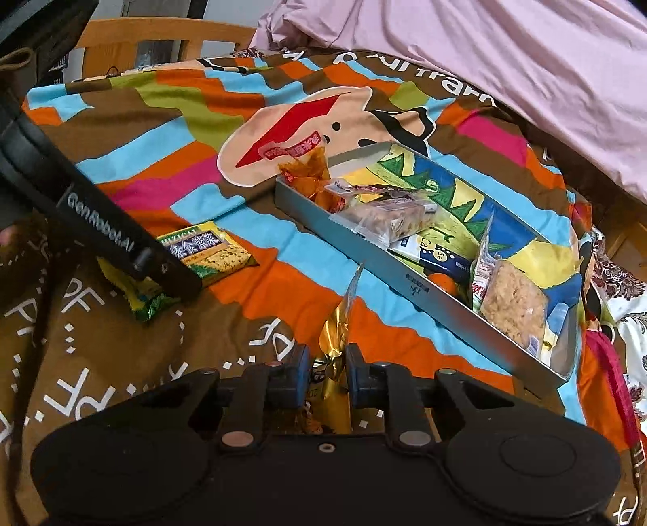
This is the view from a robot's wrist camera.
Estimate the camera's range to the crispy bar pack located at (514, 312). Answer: Maybe 24 cm.
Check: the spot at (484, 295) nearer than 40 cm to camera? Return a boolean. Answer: True
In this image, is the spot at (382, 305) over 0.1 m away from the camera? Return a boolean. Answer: True
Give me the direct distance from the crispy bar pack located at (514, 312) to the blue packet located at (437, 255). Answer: About 10 cm.
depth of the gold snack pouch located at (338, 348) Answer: Estimated at 13 cm.
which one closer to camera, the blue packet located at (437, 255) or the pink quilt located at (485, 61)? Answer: The blue packet is closer.
